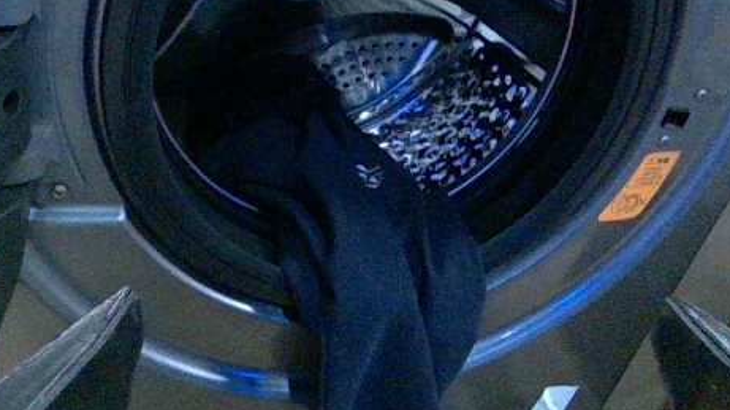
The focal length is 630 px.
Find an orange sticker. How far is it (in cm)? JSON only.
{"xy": [656, 168], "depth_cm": 45.5}
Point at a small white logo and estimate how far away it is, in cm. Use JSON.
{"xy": [371, 176], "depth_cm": 53.2}
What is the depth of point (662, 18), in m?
0.389
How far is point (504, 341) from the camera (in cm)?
54.1
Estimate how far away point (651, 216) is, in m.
0.486
